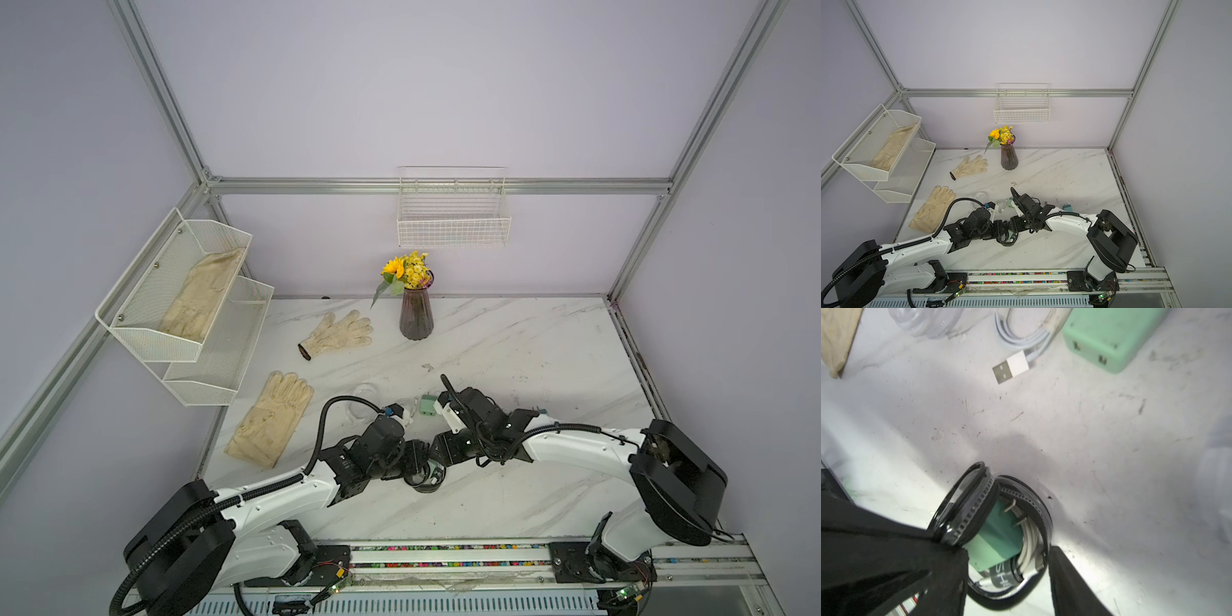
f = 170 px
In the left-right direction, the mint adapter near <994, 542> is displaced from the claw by eight millimetres to the left.
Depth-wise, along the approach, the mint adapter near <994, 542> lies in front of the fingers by sixteen millimetres.
